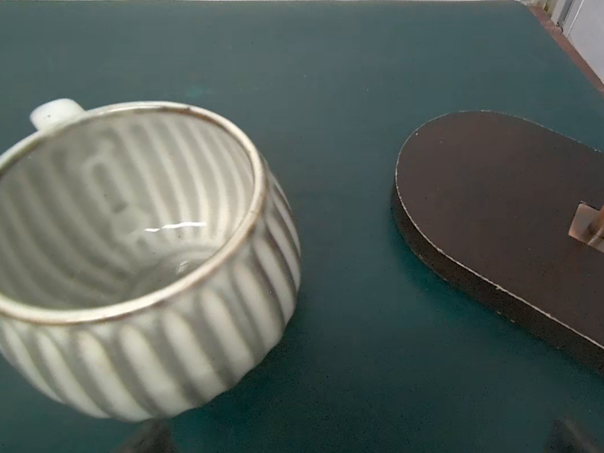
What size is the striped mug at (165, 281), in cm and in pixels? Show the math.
Real size ~ 10.5 cm
Edges: (6, 151), (260, 359)
Size in pixels = sqrt((260 - 6)**2 + (359 - 151)**2) = 328 px
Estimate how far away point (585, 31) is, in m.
0.437
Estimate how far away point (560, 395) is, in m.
0.174
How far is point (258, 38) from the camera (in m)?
0.344
